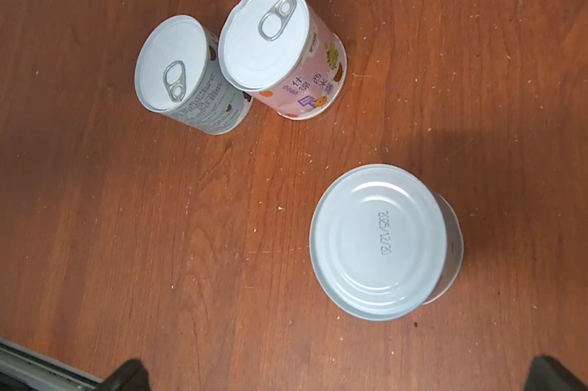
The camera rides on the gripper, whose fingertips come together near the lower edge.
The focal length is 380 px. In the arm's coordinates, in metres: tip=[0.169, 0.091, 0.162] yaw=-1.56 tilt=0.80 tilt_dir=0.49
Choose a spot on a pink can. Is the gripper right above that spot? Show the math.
Pink can: pixel (281, 54)
Going straight down, the gripper lands at: (443, 304)
Gap right in the picture ~ -0.085 m
Gap up in the picture ~ 0.150 m
Picture right, in the arm's axes = (cos(yaw), sin(yaw)) = (cos(-1.56), sin(-1.56)) = (0.011, -1.000)
Picture up, in the arm's axes = (-sin(yaw), cos(yaw)) = (1.000, 0.011)
Move = gap right * picture right + gap up * picture up = -0.085 * (0.011, -1.000) + 0.150 * (1.000, 0.011) = (0.149, 0.087) m
New position = tip + move = (0.169, 0.091) + (0.149, 0.087) = (0.318, 0.178) m
Distance to move = sqrt(0.149**2 + 0.087**2) = 0.173 m
Lined up (within 0.02 m)? 0.173 >= 0.02, so no
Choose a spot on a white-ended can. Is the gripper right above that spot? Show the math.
White-ended can: pixel (387, 248)
Going straight down, the gripper lands at: (443, 304)
Gap right in the picture ~ -0.017 m
Gap up in the picture ~ 0.031 m
Picture right, in the arm's axes = (cos(yaw), sin(yaw)) = (cos(-1.56), sin(-1.56)) = (0.011, -1.000)
Picture up, in the arm's axes = (-sin(yaw), cos(yaw)) = (1.000, 0.011)
Move = gap right * picture right + gap up * picture up = -0.017 * (0.011, -1.000) + 0.031 * (1.000, 0.011) = (0.031, 0.017) m
New position = tip + move = (0.169, 0.091) + (0.031, 0.017) = (0.200, 0.108) m
Distance to move = sqrt(0.031**2 + 0.017**2) = 0.035 m
Lined up (within 0.02 m)? 0.035 >= 0.02, so no
